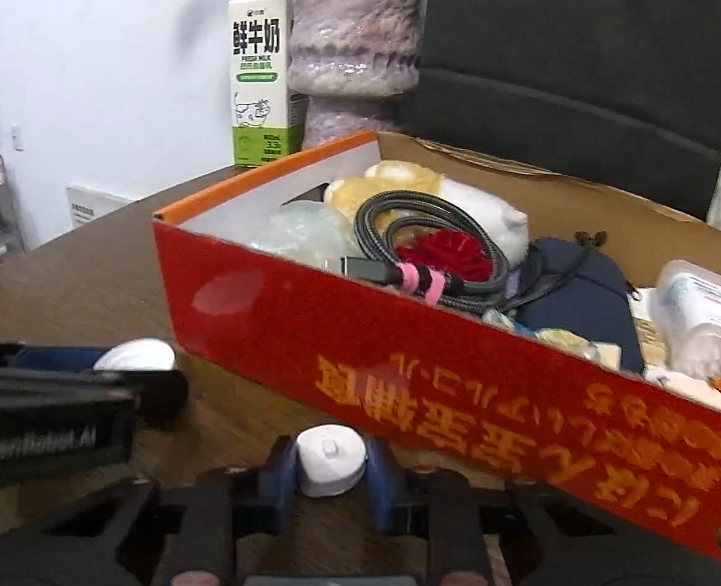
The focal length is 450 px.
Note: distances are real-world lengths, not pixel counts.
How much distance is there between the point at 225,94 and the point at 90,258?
0.402 meters

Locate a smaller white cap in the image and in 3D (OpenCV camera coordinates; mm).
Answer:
[331, 460], at (-8, 48, 125)

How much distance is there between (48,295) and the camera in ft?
0.846

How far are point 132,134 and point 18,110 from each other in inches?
27.92

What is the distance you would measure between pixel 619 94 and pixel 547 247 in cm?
13.6

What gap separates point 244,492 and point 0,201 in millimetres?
1953

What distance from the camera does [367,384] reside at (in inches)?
6.29

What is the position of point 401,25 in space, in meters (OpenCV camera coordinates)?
(0.039, -0.240, 0.357)

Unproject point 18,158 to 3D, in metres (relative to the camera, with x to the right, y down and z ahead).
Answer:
(-1.110, -0.486, 1.150)

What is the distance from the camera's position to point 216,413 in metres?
0.181

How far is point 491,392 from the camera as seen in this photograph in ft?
0.441

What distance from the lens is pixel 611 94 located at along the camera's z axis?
0.903 ft

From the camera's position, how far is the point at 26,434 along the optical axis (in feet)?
0.241

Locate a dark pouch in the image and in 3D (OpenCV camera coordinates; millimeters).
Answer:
(577, 291), at (115, -3, 223)

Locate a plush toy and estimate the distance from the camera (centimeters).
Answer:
(393, 187), 27.5 centimeters

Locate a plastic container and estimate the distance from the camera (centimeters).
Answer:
[712, 316], 19.9 centimeters

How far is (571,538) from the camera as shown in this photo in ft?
0.202

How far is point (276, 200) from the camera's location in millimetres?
250

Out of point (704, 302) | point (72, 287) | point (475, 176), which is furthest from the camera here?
point (475, 176)

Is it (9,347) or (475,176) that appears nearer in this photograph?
(9,347)

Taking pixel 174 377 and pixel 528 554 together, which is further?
pixel 174 377

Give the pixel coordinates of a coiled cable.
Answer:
[423,242]
